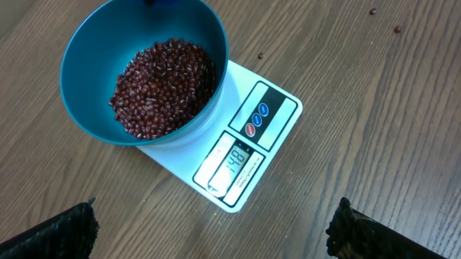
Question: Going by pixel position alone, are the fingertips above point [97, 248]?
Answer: yes

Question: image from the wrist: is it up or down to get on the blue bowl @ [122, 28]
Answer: up

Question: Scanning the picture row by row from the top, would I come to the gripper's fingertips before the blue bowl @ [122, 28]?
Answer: no

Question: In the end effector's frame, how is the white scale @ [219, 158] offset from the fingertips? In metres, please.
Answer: 0.002 metres right, 0.079 metres down and 0.165 metres forward

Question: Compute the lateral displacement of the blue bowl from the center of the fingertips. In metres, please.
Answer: 0.109 metres left

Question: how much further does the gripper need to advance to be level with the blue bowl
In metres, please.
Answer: 0.234 metres

